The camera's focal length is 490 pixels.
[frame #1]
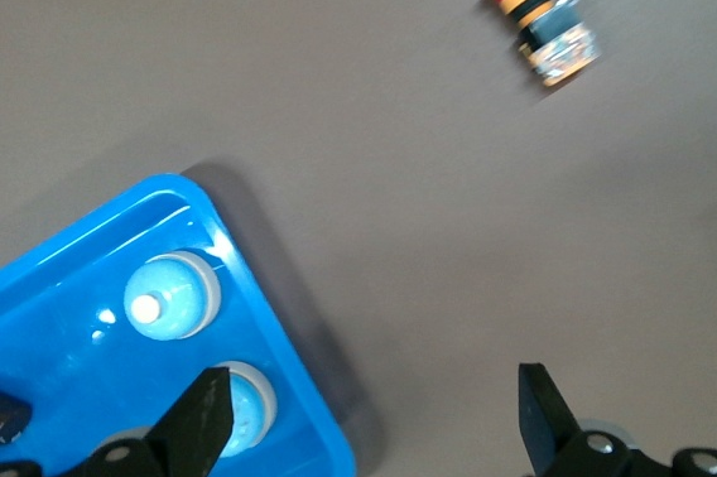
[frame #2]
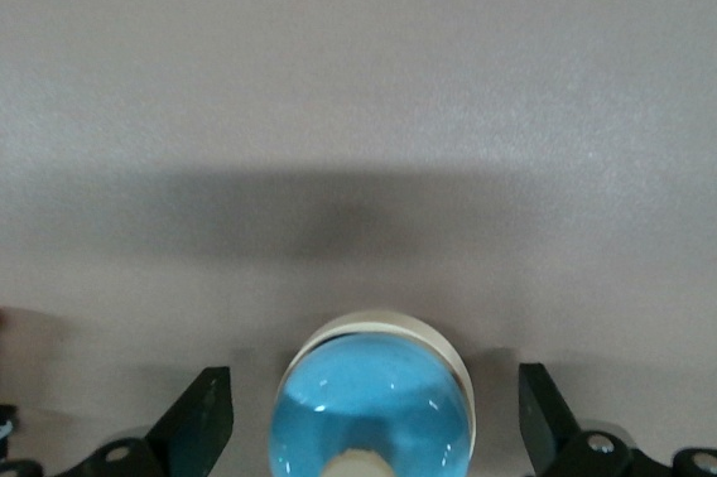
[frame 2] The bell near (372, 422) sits 37 mm from the gripper's fingertips.
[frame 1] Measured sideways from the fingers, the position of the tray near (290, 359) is 66 mm to the left.
